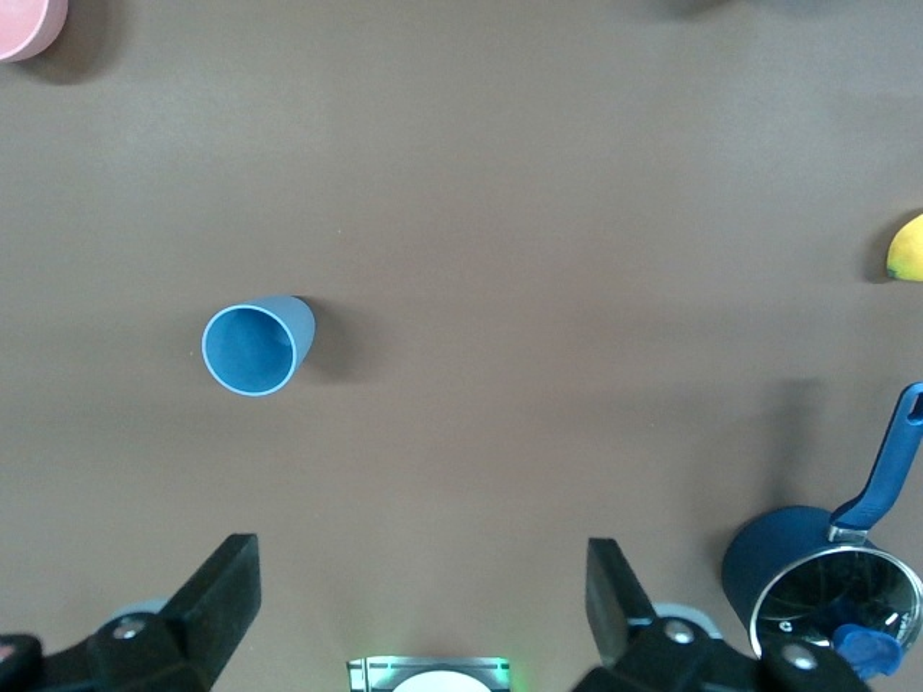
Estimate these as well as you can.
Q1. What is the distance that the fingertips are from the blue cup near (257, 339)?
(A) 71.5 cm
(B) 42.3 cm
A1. B

